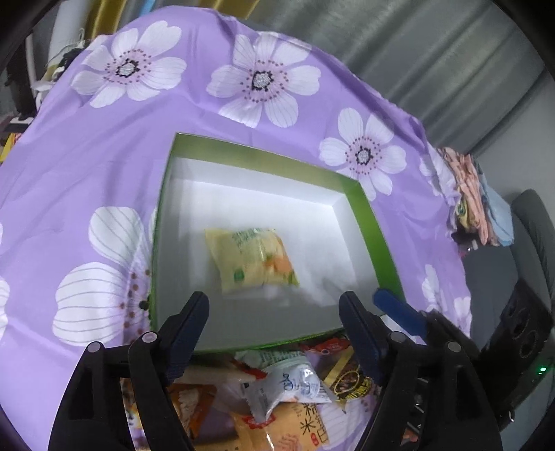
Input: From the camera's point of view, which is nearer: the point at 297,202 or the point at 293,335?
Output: The point at 293,335
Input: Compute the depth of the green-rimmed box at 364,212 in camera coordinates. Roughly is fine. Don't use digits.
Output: Two hundred ninety-seven millimetres
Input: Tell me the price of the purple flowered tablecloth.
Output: Can't tell from the photo.
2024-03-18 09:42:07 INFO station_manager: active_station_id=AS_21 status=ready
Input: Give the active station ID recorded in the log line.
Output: AS_21
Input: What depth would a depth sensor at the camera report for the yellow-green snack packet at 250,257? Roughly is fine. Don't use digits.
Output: Two hundred one millimetres
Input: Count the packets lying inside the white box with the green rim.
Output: There is one packet inside the box.
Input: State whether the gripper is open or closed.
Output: It is open.
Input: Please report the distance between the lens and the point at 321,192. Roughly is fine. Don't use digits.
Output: Three hundred seventeen millimetres
